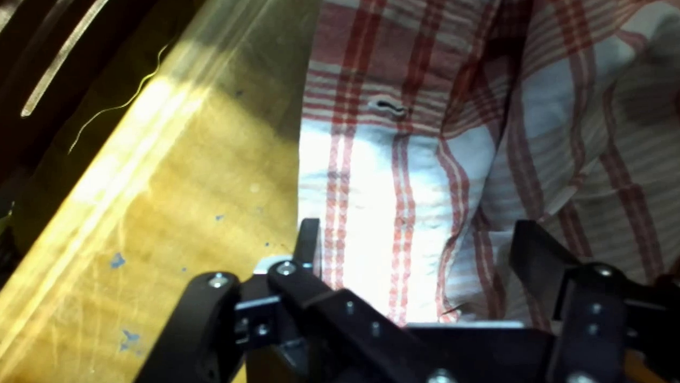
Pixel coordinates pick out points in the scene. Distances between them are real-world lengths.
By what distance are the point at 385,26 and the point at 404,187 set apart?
0.203ft

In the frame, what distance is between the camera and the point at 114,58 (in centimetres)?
38.3

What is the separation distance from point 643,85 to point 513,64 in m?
0.06

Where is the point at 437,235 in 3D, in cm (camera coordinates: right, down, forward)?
(4.2, 1.9, 16.9)

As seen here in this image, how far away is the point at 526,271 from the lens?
148mm

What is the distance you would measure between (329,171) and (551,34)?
98 mm

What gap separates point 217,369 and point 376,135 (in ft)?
0.32

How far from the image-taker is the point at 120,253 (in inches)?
5.48

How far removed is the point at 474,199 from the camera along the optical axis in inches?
6.76

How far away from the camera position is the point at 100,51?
358mm

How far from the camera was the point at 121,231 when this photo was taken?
0.453 ft

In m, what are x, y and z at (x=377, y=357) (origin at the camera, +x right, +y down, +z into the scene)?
(0.007, 0.032, 0.075)

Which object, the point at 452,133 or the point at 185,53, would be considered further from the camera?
the point at 452,133

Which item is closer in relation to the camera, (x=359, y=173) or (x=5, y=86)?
(x=359, y=173)

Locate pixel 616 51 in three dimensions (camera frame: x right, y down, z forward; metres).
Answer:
(0.103, -0.052, 0.147)

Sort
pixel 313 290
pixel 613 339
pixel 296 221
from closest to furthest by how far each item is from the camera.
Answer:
pixel 613 339 < pixel 313 290 < pixel 296 221

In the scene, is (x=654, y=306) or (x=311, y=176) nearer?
(x=654, y=306)

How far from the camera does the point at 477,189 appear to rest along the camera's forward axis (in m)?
0.17

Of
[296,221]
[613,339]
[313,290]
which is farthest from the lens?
[296,221]

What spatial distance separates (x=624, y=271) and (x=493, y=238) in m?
0.07

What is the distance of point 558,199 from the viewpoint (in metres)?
0.17

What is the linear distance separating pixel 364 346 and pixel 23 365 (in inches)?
5.02

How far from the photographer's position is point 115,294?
141 mm
